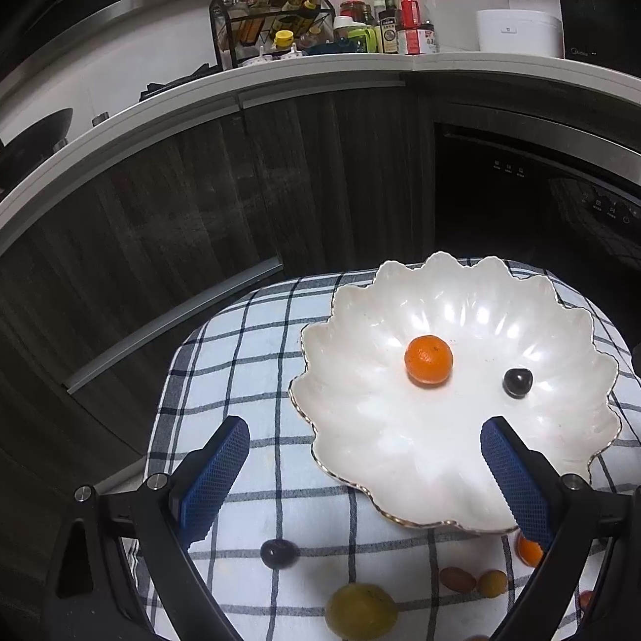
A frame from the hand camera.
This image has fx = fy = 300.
A grasp on the small orange fruit located at <430, 357> requires a jaw opening of about 46 millimeters.
Between the cloth and the small orange fruit located at <430, 357>, the greater distance from the camera belongs to the cloth.
The straight-line distance between the small orange fruit located at <430, 357> and the white scalloped bowl located at <405, 444> is 81 millimeters.
